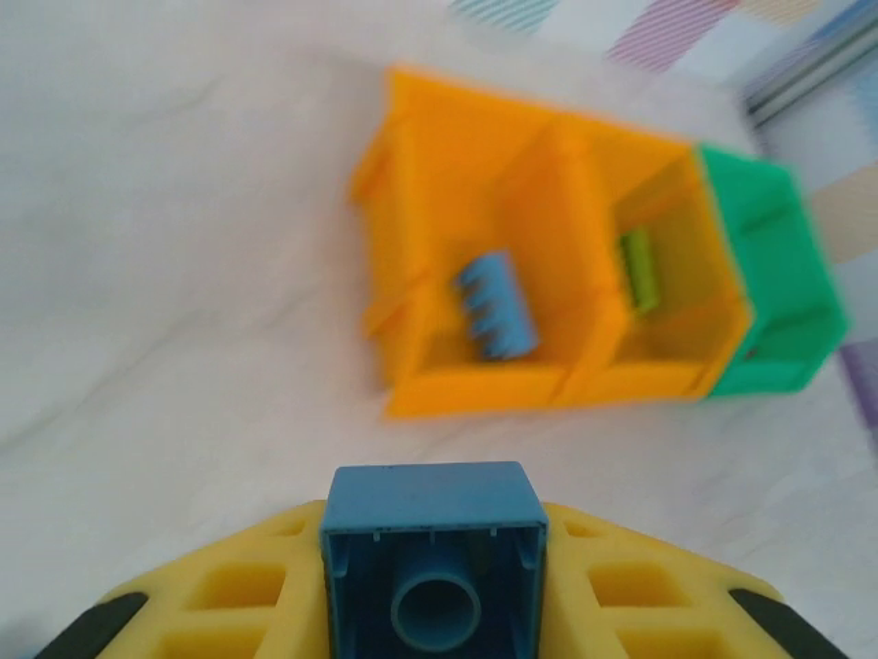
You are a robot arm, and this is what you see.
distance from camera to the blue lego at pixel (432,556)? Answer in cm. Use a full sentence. The blue lego at pixel (432,556) sits 7.5 centimetres from the camera.
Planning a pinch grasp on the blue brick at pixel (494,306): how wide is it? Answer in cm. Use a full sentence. In reality, the blue brick at pixel (494,306) is 3.5 centimetres wide.
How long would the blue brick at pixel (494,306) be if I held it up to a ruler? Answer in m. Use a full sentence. Along its longest axis, the blue brick at pixel (494,306) measures 0.064 metres.
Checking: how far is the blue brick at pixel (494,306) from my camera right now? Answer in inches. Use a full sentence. The depth of the blue brick at pixel (494,306) is 12.6 inches.
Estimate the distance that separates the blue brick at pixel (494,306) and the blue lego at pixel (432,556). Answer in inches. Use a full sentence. In the real scene, the blue brick at pixel (494,306) and the blue lego at pixel (432,556) are separated by 9.9 inches, point to point.
